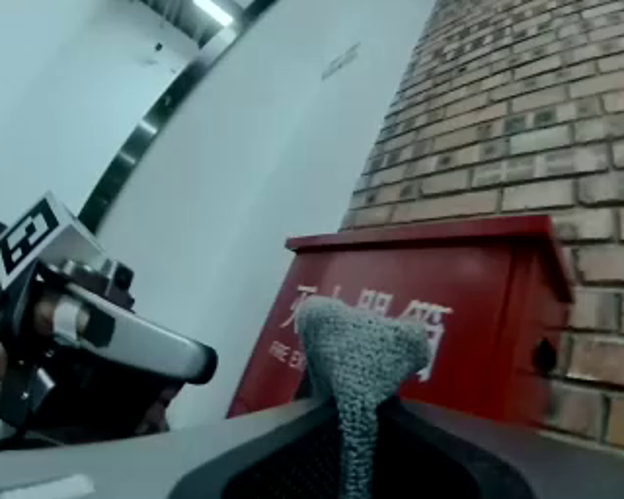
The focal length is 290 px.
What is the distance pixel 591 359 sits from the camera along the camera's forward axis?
0.238 meters

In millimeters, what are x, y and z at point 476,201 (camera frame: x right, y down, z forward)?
(289, -87, 467)

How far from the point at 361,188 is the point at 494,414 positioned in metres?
0.692

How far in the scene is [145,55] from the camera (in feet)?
8.560

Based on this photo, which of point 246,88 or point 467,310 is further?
point 246,88

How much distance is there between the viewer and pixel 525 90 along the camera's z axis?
18.80 inches

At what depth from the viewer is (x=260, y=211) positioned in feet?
2.496

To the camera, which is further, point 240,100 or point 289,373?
point 240,100

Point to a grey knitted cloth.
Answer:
[344, 410]

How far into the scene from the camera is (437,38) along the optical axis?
0.894 m

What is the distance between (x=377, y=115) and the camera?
896 millimetres

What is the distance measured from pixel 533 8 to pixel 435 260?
0.936 metres

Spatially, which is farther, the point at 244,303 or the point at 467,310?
the point at 244,303

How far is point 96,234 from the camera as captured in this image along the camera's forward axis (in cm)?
63.9

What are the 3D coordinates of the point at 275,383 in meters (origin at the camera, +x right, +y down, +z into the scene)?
(-0.046, 0.158, 0.338)

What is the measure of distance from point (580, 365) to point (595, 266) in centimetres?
12.9

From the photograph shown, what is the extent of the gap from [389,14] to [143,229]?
116.9 cm

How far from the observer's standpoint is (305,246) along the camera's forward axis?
419mm
